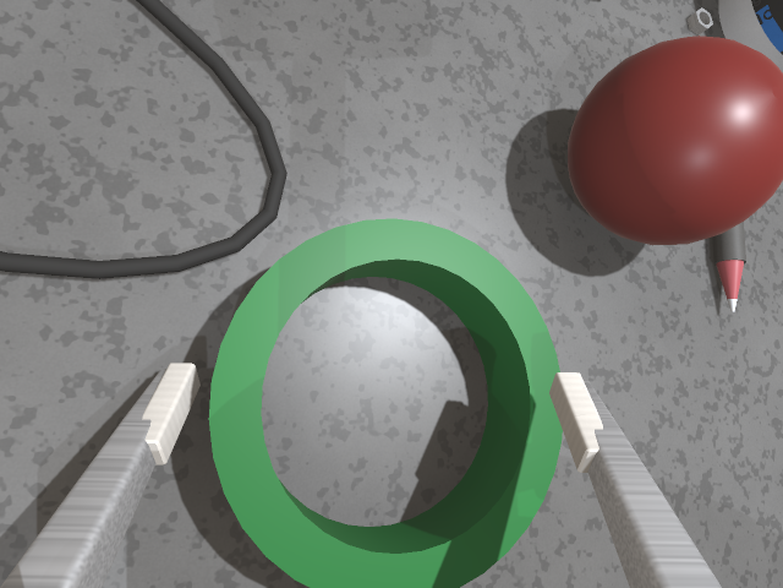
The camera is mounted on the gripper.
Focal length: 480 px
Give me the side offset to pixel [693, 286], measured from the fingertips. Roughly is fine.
13 cm right.
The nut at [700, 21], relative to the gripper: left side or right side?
Right.
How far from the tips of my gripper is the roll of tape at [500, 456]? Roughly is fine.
~5 cm.
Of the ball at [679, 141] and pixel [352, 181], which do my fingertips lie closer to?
Pixel [352, 181].
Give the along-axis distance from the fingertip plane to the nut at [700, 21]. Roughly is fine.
~17 cm.
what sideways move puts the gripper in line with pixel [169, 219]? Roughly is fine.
6 cm left.
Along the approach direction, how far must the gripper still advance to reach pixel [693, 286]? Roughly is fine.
~8 cm.
